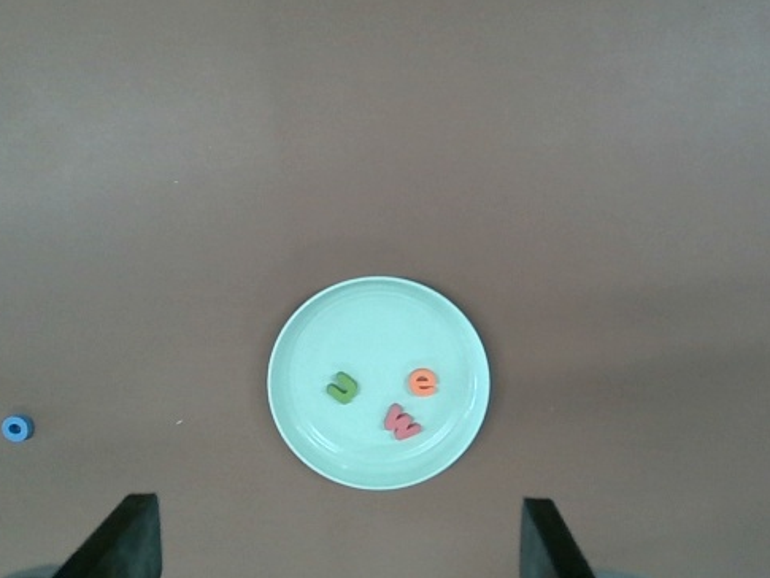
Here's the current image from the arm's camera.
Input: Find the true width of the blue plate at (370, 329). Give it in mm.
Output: approx. 197 mm
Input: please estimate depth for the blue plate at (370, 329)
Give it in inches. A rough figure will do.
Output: approx. 22 in
